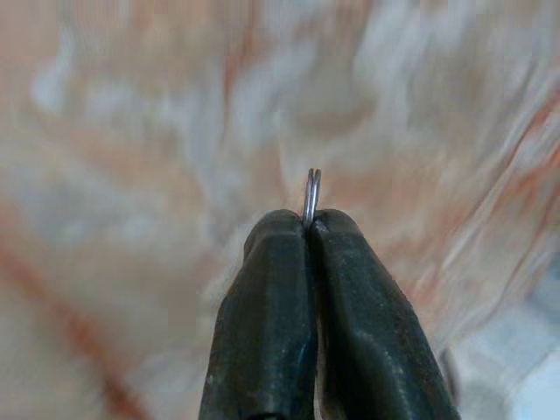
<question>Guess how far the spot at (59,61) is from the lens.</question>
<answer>approximately 13.3 centimeters</answer>
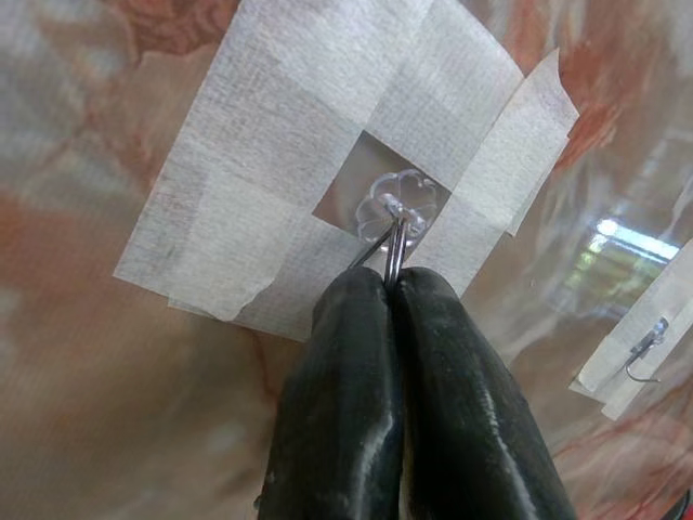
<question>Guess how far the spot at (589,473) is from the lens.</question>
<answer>approximately 31.0 centimeters</answer>
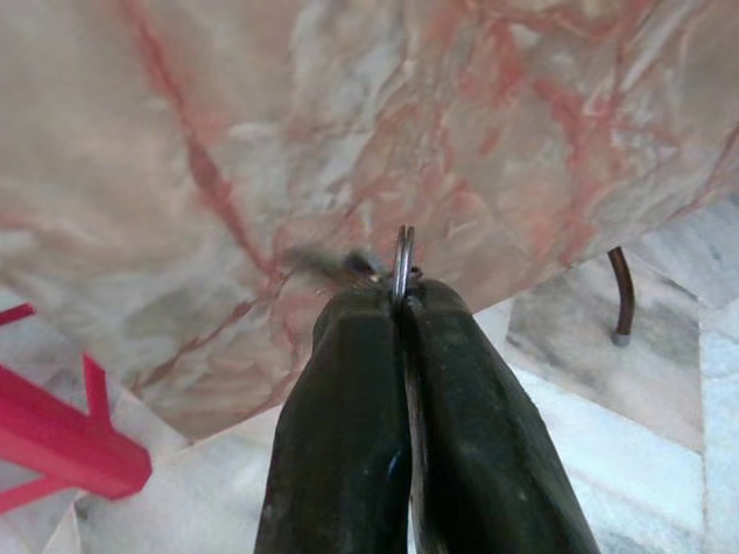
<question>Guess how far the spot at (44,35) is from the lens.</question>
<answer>approximately 19.9 centimeters</answer>
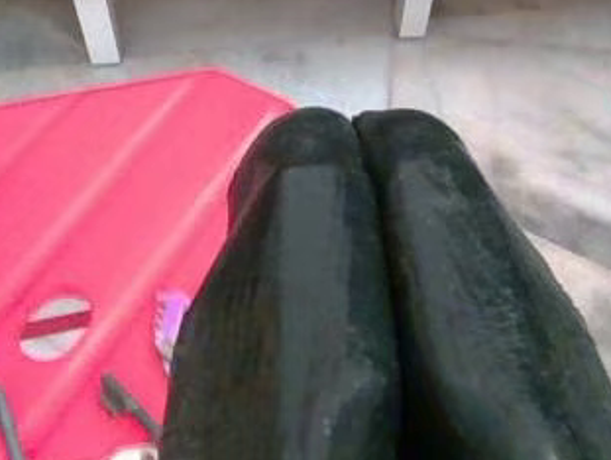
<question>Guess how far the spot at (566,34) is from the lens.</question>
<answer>approximately 105.1 centimeters</answer>
